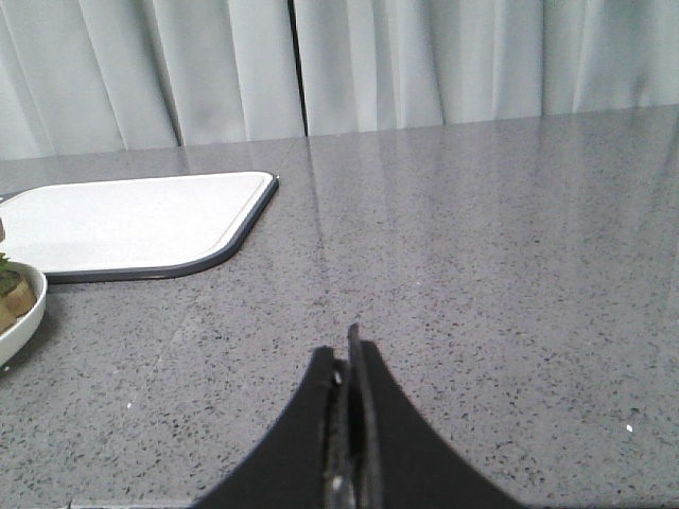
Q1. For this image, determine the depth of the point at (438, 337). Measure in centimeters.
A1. 28.3

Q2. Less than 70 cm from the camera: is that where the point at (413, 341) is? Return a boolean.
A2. true

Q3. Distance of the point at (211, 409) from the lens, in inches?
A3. 9.8

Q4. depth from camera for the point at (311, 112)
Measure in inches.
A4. 30.0

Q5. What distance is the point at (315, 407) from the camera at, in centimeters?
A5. 8.5

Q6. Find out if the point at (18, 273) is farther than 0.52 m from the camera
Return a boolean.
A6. false

